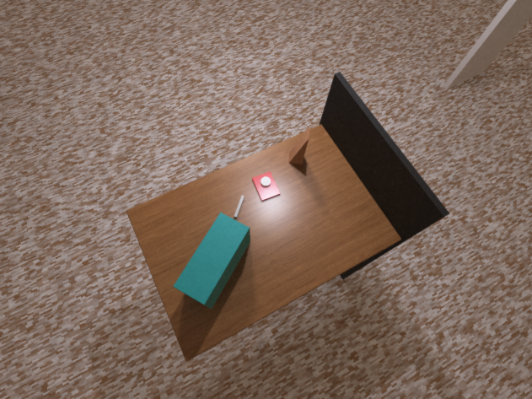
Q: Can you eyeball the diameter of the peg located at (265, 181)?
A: 3 centimeters
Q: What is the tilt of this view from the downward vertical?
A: 22°
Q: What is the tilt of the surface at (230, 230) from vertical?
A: 90°
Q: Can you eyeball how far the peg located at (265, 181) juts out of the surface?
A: 1 centimeter
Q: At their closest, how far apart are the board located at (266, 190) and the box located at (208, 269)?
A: 14 centimeters
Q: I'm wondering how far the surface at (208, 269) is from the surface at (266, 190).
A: 37 centimeters
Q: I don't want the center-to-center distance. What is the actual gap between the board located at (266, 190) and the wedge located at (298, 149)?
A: 8 centimeters
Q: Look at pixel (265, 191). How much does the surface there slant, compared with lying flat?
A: 0°
